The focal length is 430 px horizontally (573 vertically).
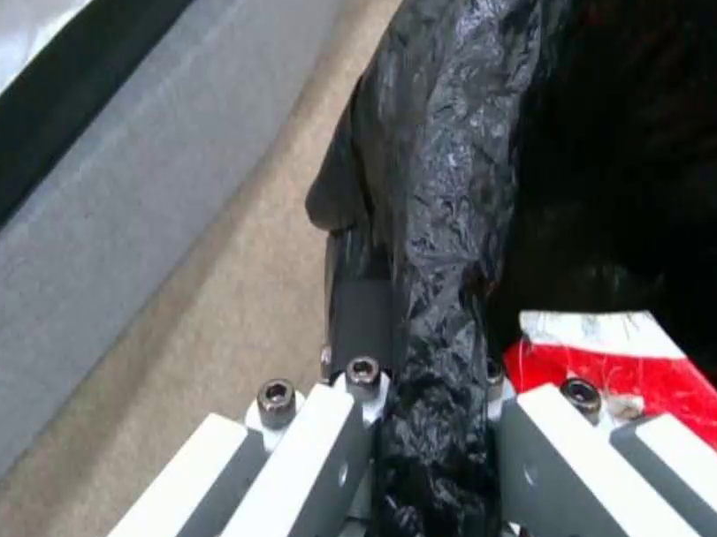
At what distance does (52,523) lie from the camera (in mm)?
403

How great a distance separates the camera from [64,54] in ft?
0.99

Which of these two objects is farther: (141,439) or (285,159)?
(285,159)

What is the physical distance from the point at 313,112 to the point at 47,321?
0.37 m

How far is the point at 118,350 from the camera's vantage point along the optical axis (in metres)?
0.47

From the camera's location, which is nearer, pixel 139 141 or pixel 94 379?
pixel 139 141

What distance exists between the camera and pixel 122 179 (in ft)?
1.25

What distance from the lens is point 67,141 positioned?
333 millimetres

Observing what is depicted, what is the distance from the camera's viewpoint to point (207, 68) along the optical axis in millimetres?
415

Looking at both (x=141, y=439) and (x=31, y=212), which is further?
(x=141, y=439)

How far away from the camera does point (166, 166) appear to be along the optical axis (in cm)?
42.1

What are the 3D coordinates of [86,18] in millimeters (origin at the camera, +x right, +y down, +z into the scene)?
(-193, -133, 305)

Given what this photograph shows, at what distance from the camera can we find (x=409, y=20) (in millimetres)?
118

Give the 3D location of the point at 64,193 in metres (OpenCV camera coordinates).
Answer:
(-0.229, -0.044, 0.336)

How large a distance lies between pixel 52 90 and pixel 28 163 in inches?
1.70

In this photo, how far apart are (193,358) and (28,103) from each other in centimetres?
24.0

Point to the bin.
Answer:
(642, 162)

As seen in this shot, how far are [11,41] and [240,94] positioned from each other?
0.867 ft
